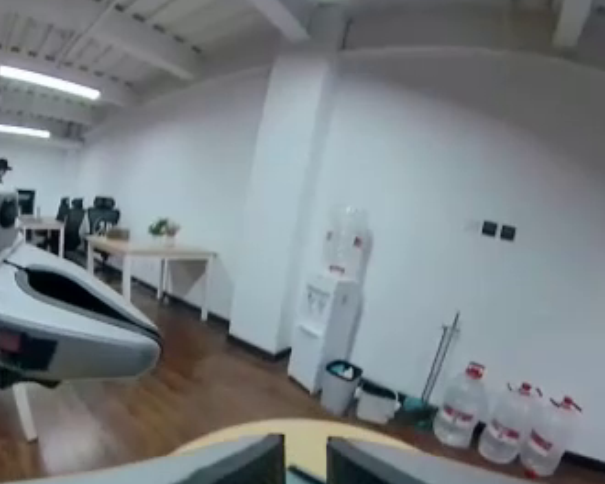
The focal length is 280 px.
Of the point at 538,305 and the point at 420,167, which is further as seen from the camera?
the point at 420,167

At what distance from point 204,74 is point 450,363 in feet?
11.48

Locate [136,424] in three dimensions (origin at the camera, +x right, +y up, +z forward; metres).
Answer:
(-0.838, -0.857, 1.043)

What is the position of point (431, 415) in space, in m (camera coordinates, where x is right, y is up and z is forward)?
(0.865, -1.106, 1.467)

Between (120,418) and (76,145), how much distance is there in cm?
587.5

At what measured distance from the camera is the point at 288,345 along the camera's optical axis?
2.09m

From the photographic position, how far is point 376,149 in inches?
73.55

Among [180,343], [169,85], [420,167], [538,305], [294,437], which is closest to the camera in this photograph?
[294,437]

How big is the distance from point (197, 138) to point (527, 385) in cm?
342.6

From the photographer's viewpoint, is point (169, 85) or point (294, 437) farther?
point (169, 85)

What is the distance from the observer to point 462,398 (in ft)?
4.23

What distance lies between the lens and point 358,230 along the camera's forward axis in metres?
1.71

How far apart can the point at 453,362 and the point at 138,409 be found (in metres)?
1.90

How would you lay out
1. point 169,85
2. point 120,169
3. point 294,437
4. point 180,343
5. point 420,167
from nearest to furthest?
point 294,437 < point 420,167 < point 180,343 < point 169,85 < point 120,169

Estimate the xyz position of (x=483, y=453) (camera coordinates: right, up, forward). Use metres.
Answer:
(1.108, -1.217, 1.152)

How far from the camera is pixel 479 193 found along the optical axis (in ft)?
5.04

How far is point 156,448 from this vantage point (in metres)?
0.94

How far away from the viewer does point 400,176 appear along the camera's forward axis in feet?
5.85

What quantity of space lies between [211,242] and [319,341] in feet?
4.96

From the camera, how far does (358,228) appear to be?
1.71 meters

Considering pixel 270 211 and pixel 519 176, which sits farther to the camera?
pixel 270 211

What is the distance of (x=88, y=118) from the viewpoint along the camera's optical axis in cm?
420.3

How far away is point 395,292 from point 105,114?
535.8 centimetres
